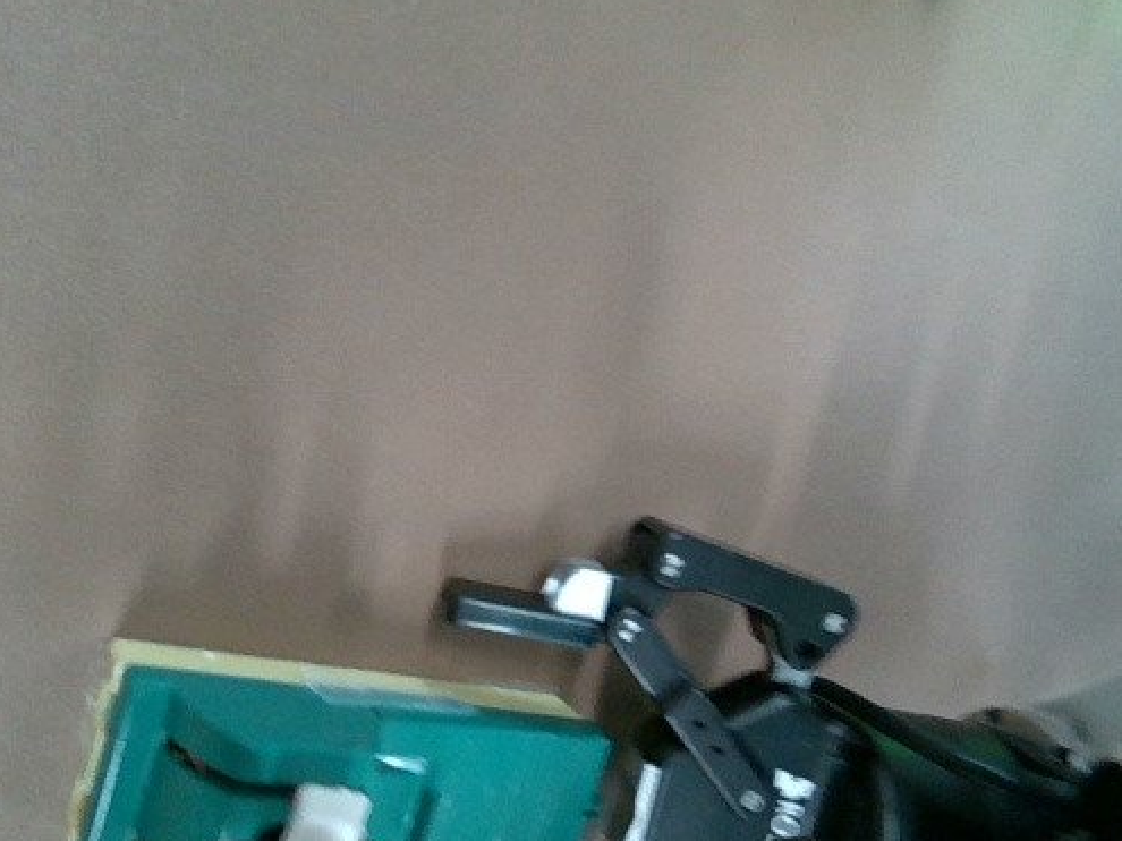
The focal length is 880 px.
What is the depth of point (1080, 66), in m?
0.32
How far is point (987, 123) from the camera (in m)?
0.30
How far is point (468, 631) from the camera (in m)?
0.24
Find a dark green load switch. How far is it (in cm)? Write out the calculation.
Pixel: (488, 785)
Opposite edges: (84, 765), (586, 830)
Size in pixels = √((586 - 84)² + (830 - 765)²) = 506 px
True size ≈ 12.0 cm
Distance from the camera = focal length × true size / size in pixels = 880 × 12.0 / 506 = 20.9 cm
